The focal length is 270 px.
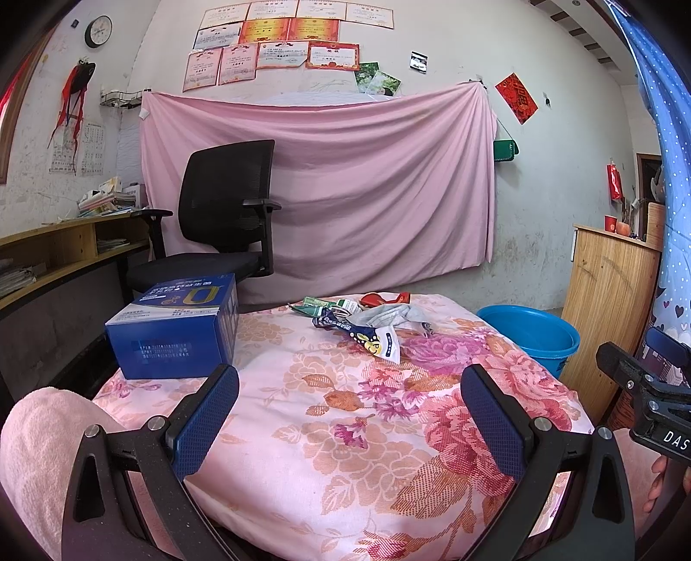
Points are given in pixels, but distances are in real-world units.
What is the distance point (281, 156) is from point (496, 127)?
48.89 inches

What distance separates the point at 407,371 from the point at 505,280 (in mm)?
1648

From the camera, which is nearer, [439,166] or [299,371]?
[299,371]

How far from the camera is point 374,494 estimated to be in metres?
0.130

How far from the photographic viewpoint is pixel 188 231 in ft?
3.364

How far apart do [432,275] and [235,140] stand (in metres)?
1.216

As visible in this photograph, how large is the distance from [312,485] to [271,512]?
1.35 inches

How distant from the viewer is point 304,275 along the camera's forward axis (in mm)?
1266

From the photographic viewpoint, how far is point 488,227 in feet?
4.407

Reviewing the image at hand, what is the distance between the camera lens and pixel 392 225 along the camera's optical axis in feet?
4.199

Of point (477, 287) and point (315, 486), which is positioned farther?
point (477, 287)

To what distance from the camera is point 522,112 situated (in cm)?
122.4

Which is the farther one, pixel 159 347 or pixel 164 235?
pixel 164 235

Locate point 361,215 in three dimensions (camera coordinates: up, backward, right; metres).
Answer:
(0.358, -1.238, 0.071)

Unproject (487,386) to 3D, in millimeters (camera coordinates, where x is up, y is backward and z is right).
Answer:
(-36, -84, 52)

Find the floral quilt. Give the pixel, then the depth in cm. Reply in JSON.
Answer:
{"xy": [346, 432], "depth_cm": 18.4}

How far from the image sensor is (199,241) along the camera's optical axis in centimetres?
106.5

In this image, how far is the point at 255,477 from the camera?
0.455 ft
